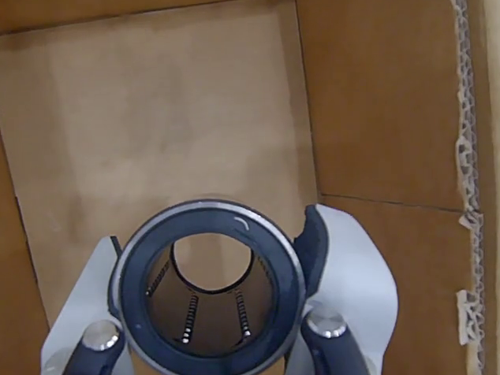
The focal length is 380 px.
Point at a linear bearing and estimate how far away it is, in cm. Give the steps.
Pixel: (131, 295)
Edge pixels: (142, 225), (277, 360)
Span in pixels = sqrt((277 - 142)^2 + (360 - 225)^2) = 191 px
Actual span ≈ 4.9 cm
Depth = focal length * actual span / span in pixels = 380 * 4.9 / 191 = 9.7 cm
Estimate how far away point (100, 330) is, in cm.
8.9
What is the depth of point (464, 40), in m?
0.122
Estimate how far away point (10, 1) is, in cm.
20.6
